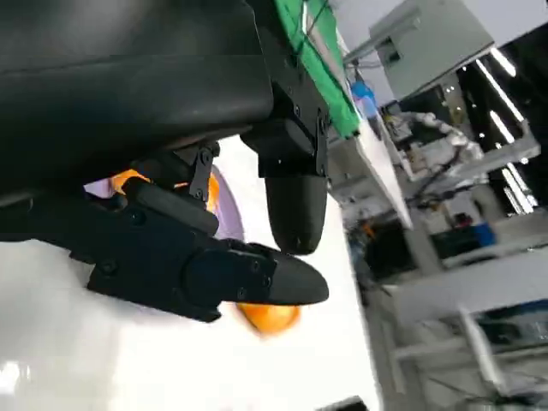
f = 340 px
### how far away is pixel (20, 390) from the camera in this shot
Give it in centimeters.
Depth: 19 cm.

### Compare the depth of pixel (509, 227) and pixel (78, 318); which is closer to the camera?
Pixel (78, 318).

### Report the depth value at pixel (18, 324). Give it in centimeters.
The camera is 20 cm from pixel (18, 324).

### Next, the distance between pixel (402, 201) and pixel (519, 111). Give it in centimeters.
Straight line: 362 cm.

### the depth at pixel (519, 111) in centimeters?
I'd say 405 cm.

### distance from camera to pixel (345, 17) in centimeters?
Its depth is about 202 cm.

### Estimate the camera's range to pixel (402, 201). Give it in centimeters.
Estimated at 155 cm.

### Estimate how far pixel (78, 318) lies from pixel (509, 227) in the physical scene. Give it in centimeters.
Somewhere around 530 cm.

